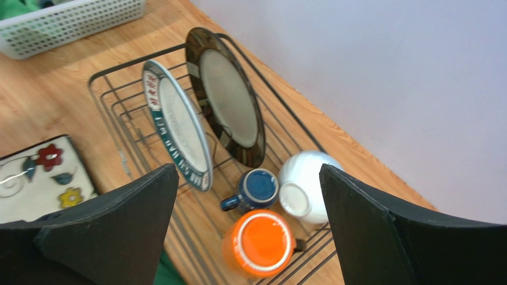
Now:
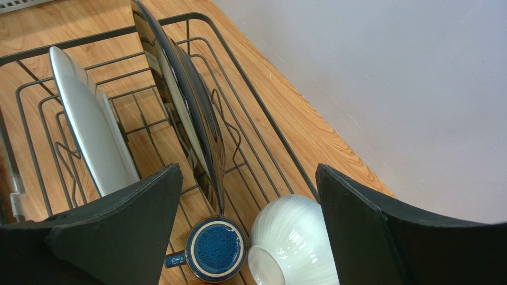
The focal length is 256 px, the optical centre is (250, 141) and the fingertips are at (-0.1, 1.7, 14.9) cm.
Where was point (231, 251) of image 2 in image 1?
[270, 186]
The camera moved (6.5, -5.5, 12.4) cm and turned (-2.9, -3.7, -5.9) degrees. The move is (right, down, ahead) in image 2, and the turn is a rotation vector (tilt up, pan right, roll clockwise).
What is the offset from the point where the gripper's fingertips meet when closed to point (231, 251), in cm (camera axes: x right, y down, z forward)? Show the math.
Match in image 1: (270, 186)
Lens distortion: small
With the camera's turn undone = (270, 186) rotated by (2.9, 3.7, 5.9) degrees = (282, 176)
Parallax in y = 176 - 251 = -75 px
Pixels from centre = 176 - 141 = 35 px
Depth = (focal length * move down - pixels from centre * move ahead) / parallax = (256 * (-5.5) - 35 * 12.4) / (-75) = (-1408 - 434) / (-75) = -1842 / (-75) = 24.6 cm
Right of the camera = (x - centre x) * depth / focal length = (231 - 250) * 24.6 / 256 = -1.8 cm
Down from the camera = (y - centre y) * depth / focal length = (251 - 141) * 24.6 / 256 = 10.6 cm
Offset = (right, down, depth) - fingertips = (-1.8, 10.6, 24.6) - (-0.1, 1.7, 14.9) = (-1.7, 8.9, 9.7) cm
Between the fingers? no
